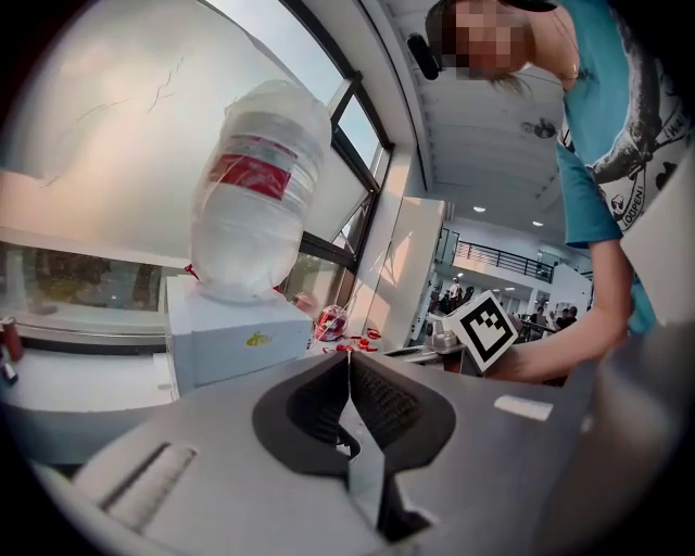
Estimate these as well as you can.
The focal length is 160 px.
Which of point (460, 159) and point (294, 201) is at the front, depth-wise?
point (294, 201)
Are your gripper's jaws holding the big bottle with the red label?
No, the bottle is standing beyond the jaws on a white box.
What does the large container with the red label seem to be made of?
It seems to be made of clear plastic.
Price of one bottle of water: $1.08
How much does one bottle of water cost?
$1.08
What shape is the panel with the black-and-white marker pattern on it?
It looks square.
